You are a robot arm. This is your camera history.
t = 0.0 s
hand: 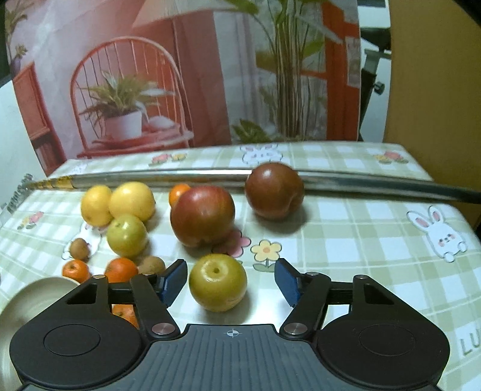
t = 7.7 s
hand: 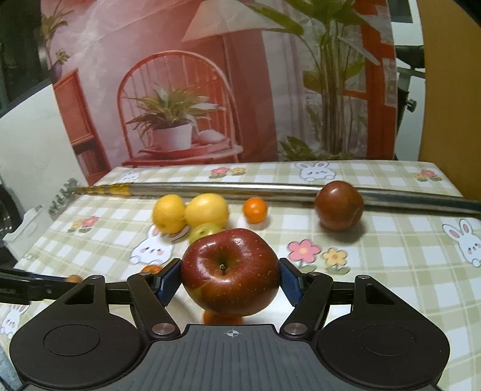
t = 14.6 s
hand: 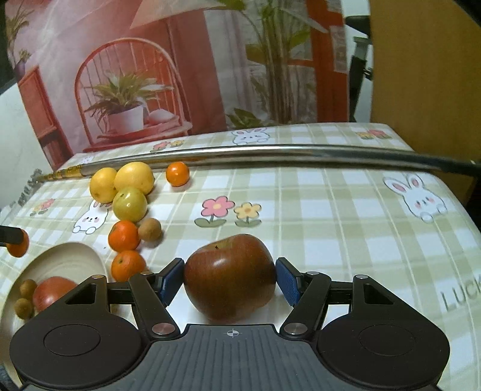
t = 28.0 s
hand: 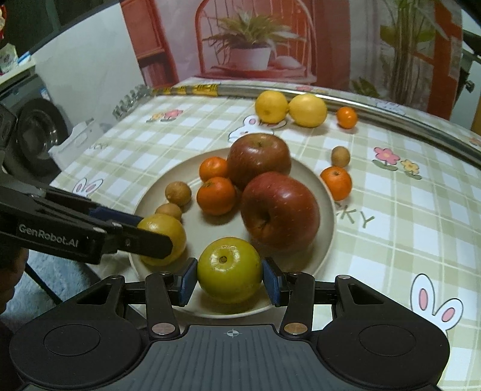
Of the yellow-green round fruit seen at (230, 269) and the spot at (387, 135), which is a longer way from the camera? spot at (387, 135)
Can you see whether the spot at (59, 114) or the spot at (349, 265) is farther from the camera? spot at (59, 114)
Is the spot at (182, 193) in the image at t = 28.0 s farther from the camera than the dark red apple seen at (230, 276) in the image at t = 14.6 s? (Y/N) Y
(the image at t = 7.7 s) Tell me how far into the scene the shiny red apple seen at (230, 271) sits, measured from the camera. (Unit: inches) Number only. 4.6
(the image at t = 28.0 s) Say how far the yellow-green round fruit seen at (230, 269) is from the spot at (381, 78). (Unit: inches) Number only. 29.5
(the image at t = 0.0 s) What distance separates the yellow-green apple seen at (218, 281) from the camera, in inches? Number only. 6.2
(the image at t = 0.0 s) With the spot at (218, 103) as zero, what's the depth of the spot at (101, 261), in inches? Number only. -13.6
